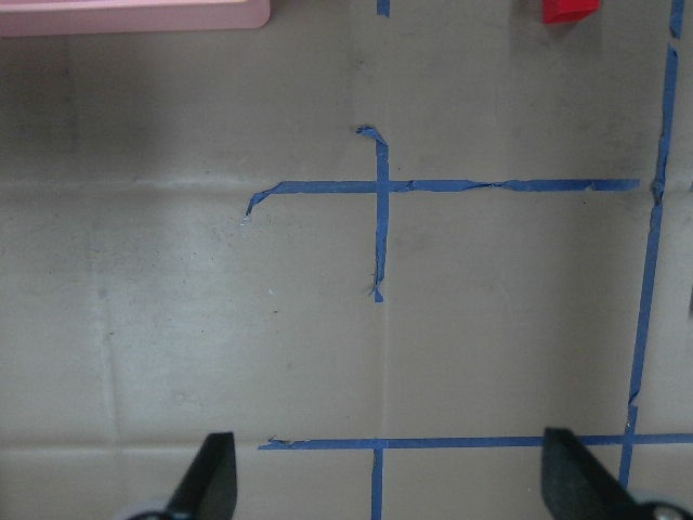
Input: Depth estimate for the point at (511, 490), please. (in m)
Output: Around 0.488m.
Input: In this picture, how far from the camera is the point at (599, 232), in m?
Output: Around 0.438m.
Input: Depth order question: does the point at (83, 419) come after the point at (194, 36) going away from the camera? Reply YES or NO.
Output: YES.
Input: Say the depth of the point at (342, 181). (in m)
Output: Around 0.426m.
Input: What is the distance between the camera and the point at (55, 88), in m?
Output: Around 0.407m.
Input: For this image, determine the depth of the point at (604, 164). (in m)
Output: Around 0.427m.
